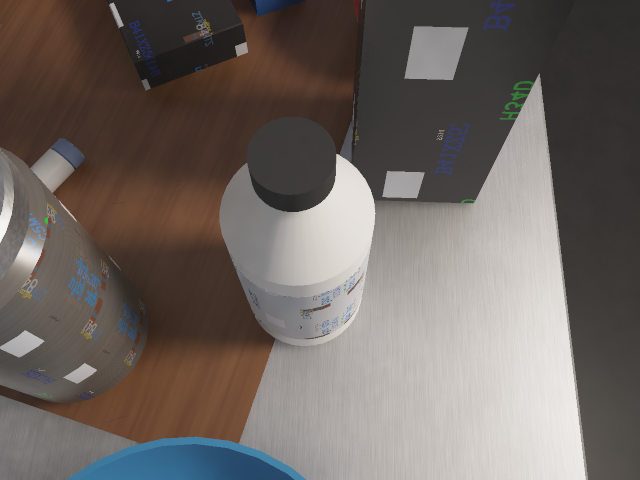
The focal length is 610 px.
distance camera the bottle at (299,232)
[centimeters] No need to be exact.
~22 centimetres
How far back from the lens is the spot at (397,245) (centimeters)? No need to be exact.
~35 centimetres
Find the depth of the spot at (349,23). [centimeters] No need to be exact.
~41 centimetres
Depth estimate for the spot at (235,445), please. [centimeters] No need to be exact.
~26 centimetres
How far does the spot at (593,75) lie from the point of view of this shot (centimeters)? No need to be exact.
~147 centimetres
